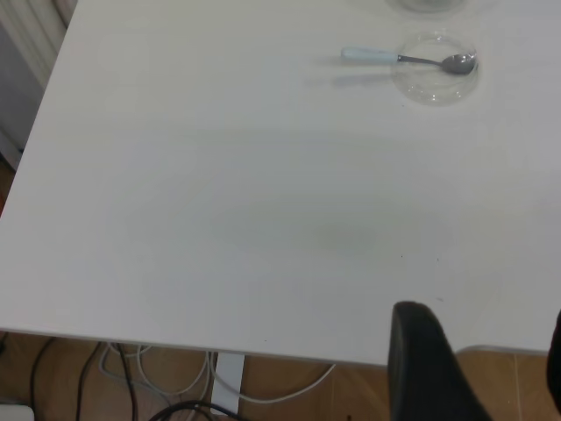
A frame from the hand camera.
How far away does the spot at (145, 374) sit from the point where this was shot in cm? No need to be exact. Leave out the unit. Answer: 115
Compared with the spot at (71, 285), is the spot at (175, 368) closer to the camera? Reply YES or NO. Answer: NO
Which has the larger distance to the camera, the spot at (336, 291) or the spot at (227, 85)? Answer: spot at (227, 85)
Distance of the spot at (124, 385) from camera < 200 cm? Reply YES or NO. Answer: YES
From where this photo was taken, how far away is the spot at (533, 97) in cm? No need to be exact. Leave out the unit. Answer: 54
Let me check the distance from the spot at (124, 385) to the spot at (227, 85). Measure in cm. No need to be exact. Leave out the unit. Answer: 81
